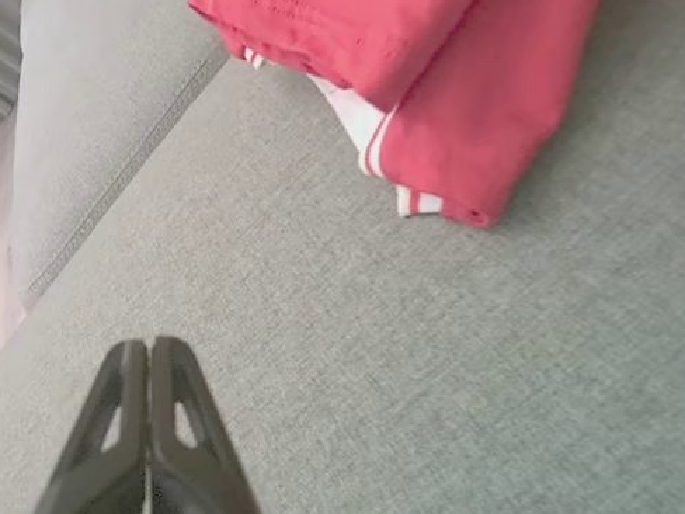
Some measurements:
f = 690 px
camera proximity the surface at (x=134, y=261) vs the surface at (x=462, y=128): surface at (x=462, y=128)
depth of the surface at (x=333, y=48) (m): 0.232
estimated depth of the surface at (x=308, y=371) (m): 0.210
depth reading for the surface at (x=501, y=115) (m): 0.192
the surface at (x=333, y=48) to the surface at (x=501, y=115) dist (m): 0.065
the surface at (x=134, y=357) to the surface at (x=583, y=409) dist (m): 0.105
